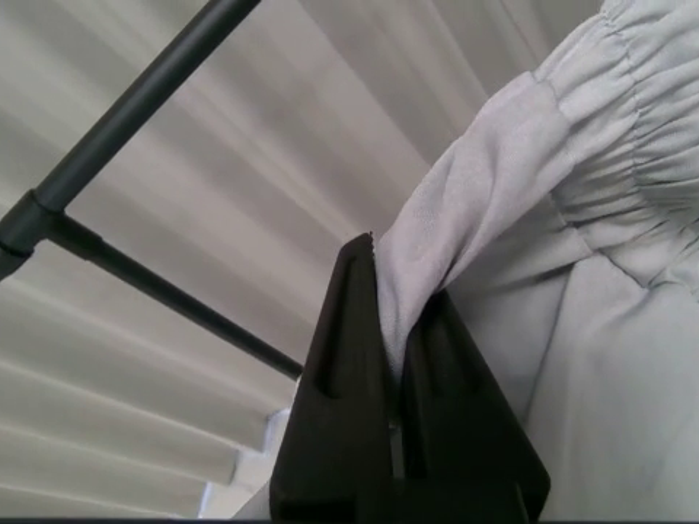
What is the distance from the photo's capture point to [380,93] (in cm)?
105.0

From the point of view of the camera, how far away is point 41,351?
3.485ft

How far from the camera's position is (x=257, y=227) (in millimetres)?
1116

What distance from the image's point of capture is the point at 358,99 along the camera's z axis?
1.040 metres

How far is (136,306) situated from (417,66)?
846mm

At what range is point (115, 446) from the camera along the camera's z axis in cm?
127.3

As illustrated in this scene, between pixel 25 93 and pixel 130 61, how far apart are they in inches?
7.18

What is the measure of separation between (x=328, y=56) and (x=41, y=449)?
1.192 meters

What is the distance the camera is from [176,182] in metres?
0.990

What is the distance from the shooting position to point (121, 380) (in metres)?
1.192

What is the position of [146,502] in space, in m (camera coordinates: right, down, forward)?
(-0.627, 0.745, 1.431)

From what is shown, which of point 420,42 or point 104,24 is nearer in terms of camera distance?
point 104,24

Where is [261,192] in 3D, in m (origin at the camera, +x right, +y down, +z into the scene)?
(-0.200, -0.158, 1.076)

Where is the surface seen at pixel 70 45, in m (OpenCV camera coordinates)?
(-0.469, -0.365, 0.778)

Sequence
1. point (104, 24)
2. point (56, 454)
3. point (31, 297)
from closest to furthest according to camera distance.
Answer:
point (104, 24)
point (31, 297)
point (56, 454)

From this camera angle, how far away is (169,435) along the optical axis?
1325 millimetres

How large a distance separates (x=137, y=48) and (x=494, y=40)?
2.510 ft

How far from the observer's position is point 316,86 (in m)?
0.992

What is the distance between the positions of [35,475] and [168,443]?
33.6 centimetres

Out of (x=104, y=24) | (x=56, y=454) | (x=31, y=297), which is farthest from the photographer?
(x=56, y=454)

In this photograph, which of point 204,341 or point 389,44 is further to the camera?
point 204,341

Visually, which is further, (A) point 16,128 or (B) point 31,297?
(B) point 31,297

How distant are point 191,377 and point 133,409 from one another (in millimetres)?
166
